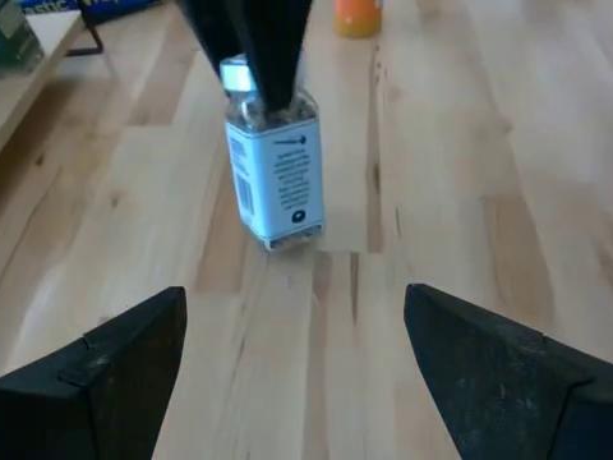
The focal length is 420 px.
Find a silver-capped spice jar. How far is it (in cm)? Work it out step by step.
Location: (273, 139)
Opposite edges: (231, 155), (320, 146)
Span in pixels = sqrt((320 - 231)^2 + (155 - 146)^2) = 89 px
Physical span ≈ 4.8 cm
Depth = focal length * physical span / span in pixels = 420 * 4.8 / 89 = 22.7 cm
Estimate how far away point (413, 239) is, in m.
0.26
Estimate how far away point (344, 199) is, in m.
0.29
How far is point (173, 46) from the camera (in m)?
0.45
